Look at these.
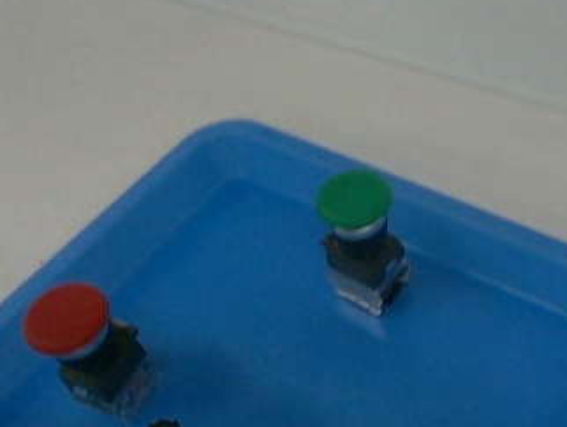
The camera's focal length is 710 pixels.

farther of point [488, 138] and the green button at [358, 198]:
point [488, 138]
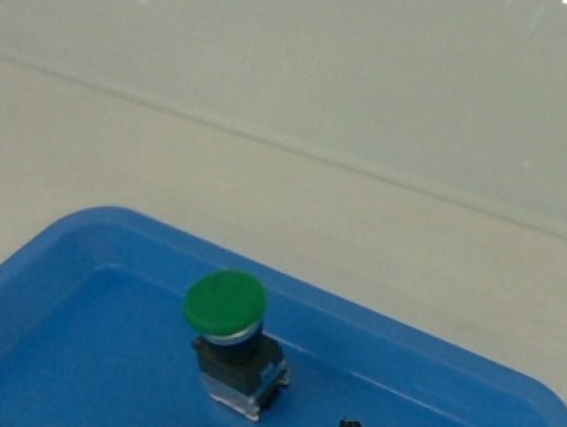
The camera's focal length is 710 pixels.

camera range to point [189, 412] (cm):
37
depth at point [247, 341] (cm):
32
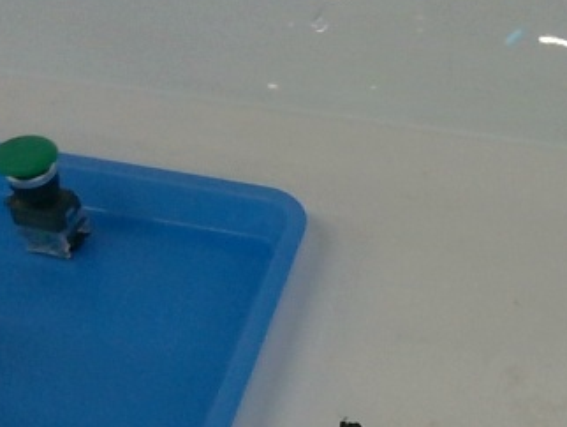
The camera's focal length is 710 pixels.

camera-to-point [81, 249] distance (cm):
51
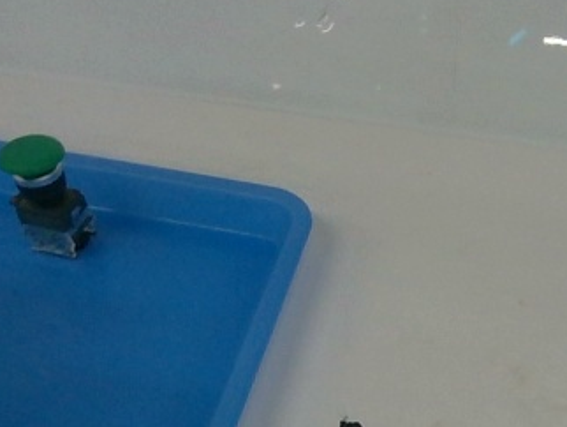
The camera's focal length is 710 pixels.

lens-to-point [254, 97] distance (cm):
65
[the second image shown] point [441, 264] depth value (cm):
44
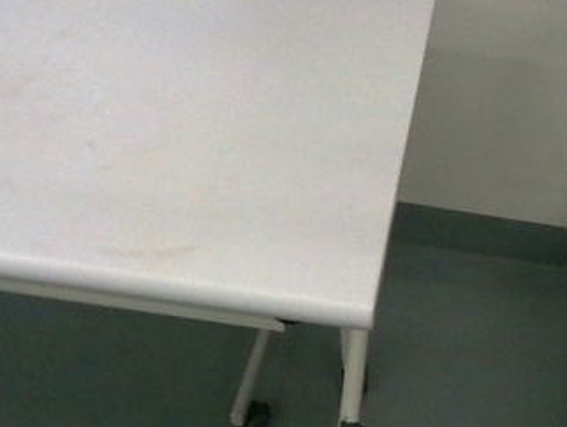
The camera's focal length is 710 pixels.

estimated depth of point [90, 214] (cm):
56
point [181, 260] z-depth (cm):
52
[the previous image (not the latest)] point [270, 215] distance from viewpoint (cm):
50
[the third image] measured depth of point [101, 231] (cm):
52
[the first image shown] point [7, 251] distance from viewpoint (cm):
49
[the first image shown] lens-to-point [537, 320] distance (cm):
36
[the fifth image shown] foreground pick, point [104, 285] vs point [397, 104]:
point [104, 285]
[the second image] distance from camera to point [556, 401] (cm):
31
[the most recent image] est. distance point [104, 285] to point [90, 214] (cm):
7
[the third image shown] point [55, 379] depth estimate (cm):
43
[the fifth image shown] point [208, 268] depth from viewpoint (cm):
51
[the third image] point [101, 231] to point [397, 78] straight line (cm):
27
